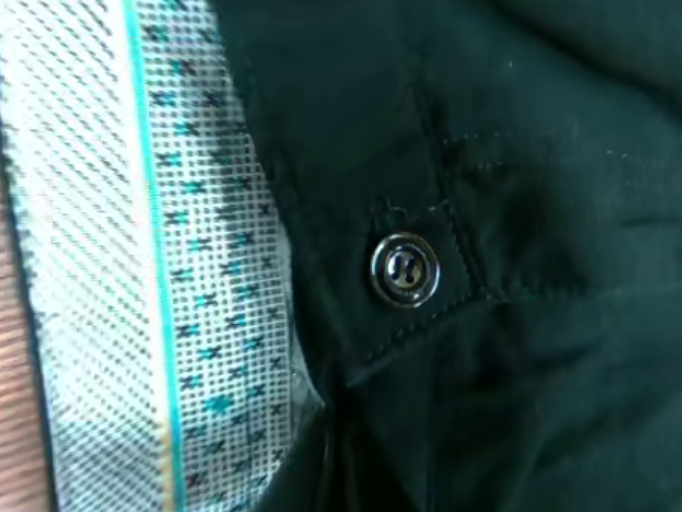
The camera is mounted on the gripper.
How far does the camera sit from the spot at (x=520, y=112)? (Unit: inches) 4.4 inches.
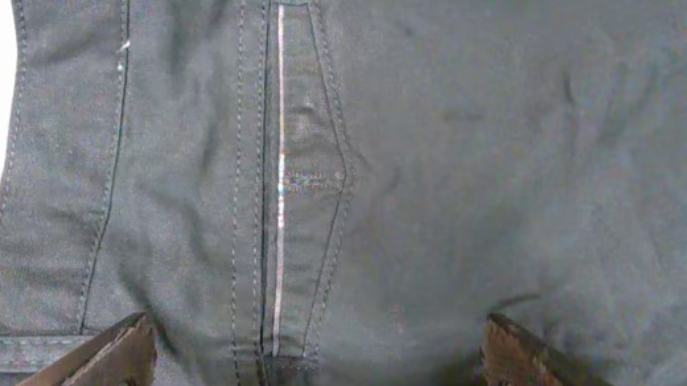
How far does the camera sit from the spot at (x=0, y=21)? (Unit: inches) 6.3 inches.
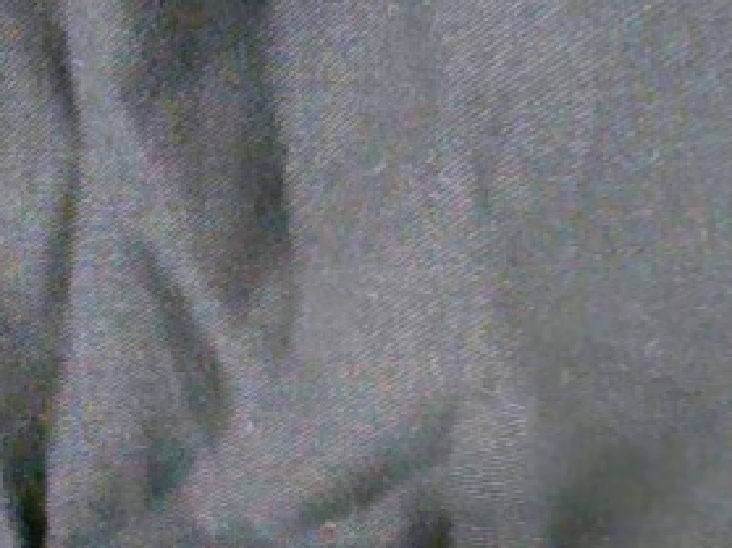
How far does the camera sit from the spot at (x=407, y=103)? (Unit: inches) 3.6 inches.
